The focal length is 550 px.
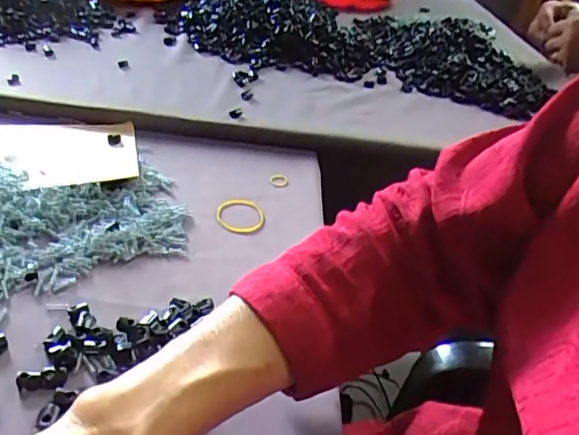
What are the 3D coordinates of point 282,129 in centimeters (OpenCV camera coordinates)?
(-0.9, -10.4, 65.0)

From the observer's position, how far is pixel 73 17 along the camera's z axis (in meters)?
0.83

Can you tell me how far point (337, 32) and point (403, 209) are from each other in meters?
0.65

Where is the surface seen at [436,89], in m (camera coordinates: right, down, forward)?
(0.209, -0.183, 0.804)

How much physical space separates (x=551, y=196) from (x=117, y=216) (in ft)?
1.13

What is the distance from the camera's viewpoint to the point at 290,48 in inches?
32.69

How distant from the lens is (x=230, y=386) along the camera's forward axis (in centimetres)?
25.7

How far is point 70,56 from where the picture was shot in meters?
0.76

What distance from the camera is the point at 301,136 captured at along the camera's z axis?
0.65m

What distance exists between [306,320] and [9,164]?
0.40 meters

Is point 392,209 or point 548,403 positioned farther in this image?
point 392,209

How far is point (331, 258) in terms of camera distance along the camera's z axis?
0.30m

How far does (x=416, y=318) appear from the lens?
1.029 feet

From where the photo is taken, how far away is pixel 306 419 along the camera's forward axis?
13.64 inches

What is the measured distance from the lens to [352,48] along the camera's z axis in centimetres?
88.3

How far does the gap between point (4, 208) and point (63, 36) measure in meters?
0.44

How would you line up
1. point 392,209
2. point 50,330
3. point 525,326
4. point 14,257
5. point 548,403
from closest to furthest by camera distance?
point 548,403, point 525,326, point 392,209, point 50,330, point 14,257

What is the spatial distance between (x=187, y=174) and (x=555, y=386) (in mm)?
406

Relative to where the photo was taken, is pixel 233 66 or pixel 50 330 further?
pixel 233 66

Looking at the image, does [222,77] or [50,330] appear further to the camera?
[222,77]

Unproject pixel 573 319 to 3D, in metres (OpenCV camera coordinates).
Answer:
(0.124, 0.045, 0.253)

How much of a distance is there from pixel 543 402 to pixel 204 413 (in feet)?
0.47

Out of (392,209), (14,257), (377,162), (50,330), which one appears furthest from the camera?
(377,162)
